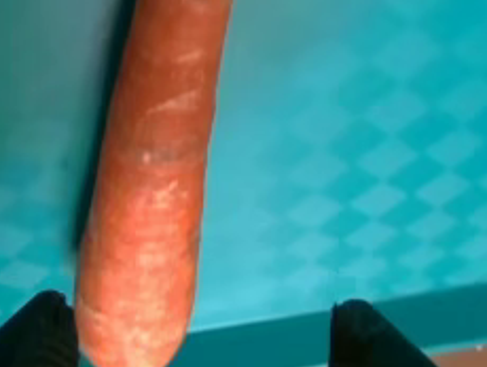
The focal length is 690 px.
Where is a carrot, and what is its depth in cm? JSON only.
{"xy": [140, 240], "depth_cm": 14.2}
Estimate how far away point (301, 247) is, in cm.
19.3
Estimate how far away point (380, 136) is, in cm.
16.3
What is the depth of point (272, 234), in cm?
18.7
